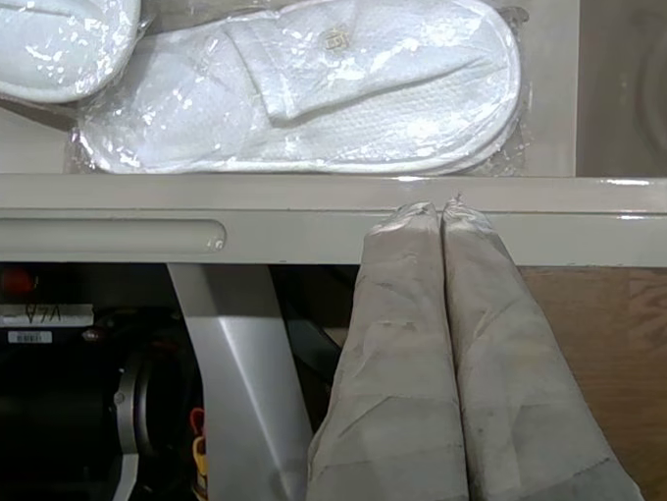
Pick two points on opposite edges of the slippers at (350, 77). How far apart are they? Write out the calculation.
Real size ≈ 23.4 cm
Edges: (122, 77), (521, 78)
Size in pixels = √((521 − 122)² + (78 − 77)²) = 399 px
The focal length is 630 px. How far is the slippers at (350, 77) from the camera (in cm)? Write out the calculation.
Distance from the camera = focal length × real size ÷ size in pixels = 630 × 23.4 ÷ 399 = 36.9 cm
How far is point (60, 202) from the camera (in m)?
0.217
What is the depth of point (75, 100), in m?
0.365
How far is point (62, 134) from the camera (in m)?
0.403
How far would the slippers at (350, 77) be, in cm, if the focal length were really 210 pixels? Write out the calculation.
Distance from the camera = focal length × real size ÷ size in pixels = 210 × 23.4 ÷ 399 = 12.3 cm
